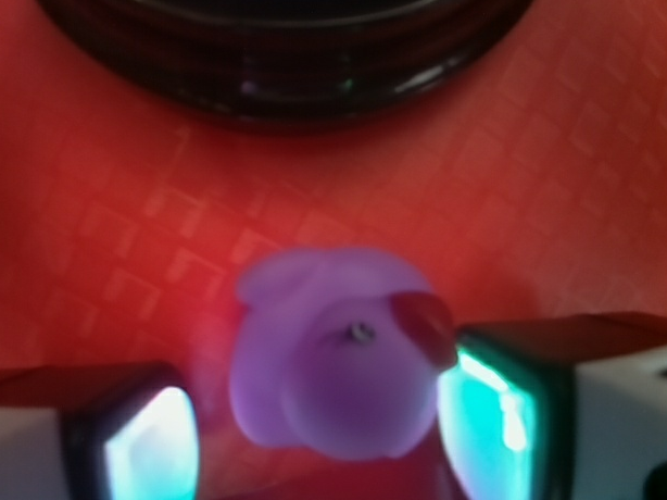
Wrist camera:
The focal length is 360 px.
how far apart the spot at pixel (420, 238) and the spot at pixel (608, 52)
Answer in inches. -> It's about 2.0 inches.
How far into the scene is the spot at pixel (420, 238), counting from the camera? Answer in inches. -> Somewhere near 2.5 inches.
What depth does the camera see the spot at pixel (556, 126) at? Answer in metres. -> Looks like 0.065 metres.
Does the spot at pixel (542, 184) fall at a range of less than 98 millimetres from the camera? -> yes
